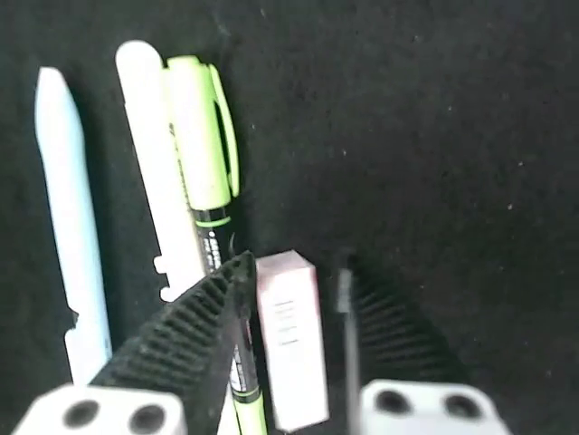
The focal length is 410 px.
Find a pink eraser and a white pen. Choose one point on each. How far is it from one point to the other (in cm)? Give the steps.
Pink eraser: pixel (288, 305), depth ~ 13.5 cm
White pen: pixel (59, 129), depth ~ 12.1 cm
Offset across the image ~ 8.7 cm
Depth offset = 13.5 - 12.1 = 1.4 cm
Straight-line distance = sqrt(offset across the image**2 + depth offset**2) = sqrt(8.7**2 + 1.4**2) = 8.8 cm
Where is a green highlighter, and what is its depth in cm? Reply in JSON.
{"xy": [194, 83], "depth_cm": 11.5}
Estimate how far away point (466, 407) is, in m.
0.076
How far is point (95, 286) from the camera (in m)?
0.140
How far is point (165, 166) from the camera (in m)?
0.123
